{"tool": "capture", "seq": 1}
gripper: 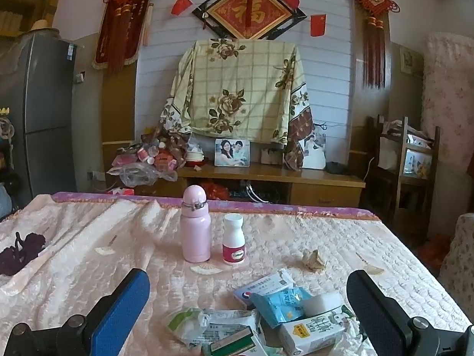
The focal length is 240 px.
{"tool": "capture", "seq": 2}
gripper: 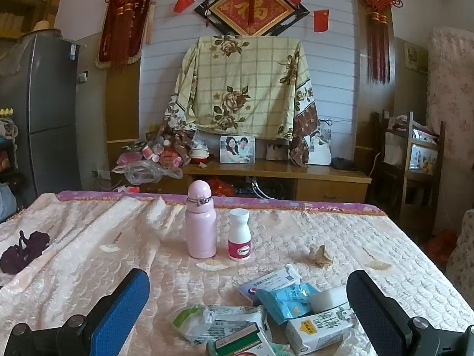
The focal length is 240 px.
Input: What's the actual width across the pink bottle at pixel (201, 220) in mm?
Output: 66 mm
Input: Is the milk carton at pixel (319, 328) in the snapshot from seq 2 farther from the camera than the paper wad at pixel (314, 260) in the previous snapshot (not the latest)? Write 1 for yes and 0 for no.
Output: 0
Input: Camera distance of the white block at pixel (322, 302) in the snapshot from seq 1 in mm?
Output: 325 mm
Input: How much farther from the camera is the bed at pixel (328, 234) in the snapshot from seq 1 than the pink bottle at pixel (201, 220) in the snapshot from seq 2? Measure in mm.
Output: 198 mm
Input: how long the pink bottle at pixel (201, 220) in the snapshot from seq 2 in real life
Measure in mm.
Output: 172 mm
